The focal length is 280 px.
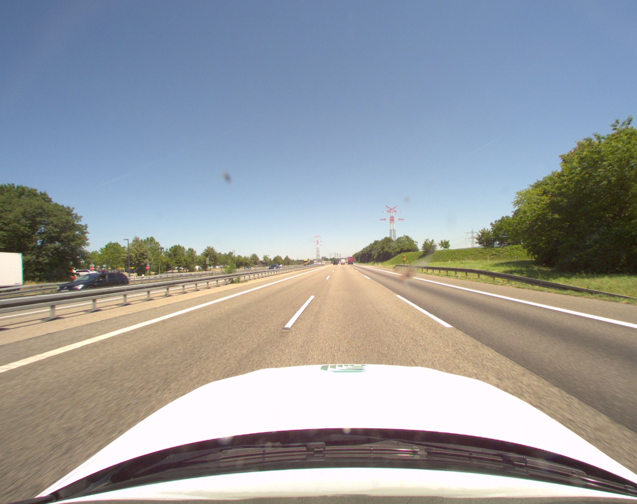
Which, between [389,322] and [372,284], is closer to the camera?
[389,322]

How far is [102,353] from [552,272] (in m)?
22.6

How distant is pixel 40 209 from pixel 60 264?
8.97 metres

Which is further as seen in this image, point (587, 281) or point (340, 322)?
point (587, 281)

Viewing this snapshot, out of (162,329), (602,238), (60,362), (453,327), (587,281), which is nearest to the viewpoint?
(60,362)

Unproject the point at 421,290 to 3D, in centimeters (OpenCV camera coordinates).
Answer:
(521, 189, 1357)

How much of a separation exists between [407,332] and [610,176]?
1707 centimetres

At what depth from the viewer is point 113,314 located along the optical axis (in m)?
9.10

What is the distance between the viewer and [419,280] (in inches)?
769

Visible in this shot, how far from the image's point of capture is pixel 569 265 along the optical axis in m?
16.8

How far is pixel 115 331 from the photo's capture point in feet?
21.9

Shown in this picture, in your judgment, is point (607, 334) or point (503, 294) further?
point (503, 294)

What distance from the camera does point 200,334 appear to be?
6141 mm

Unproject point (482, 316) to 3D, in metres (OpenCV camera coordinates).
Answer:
(4.33, 1.67, 6.93)

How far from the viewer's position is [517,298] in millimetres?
9742

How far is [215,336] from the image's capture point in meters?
5.88

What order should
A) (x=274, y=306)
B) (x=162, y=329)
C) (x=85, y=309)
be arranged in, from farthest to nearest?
1. (x=85, y=309)
2. (x=274, y=306)
3. (x=162, y=329)

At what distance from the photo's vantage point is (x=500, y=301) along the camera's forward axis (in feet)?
30.1

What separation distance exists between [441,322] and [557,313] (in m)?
3.39

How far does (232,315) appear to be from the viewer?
26.8ft

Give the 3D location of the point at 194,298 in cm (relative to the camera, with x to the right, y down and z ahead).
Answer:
(-532, 201, 1249)

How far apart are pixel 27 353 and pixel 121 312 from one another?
174 inches

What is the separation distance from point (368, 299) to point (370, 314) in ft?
10.5
